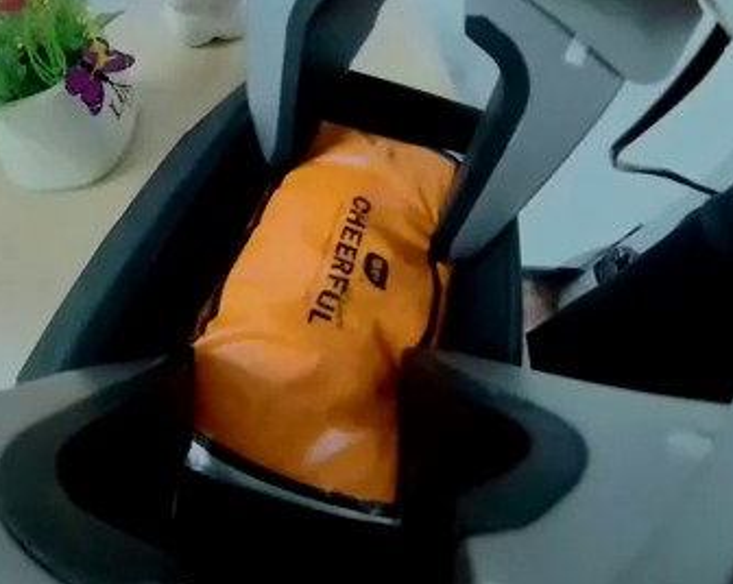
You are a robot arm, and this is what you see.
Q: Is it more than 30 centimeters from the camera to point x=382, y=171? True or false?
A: false
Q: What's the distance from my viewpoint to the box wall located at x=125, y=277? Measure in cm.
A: around 8.0 centimeters
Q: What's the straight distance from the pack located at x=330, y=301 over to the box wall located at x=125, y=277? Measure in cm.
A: around 6.4 centimeters
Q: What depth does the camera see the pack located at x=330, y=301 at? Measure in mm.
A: around 109 millimeters
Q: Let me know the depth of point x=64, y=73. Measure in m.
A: around 0.112 meters
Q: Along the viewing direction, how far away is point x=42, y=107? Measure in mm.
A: around 112 millimeters
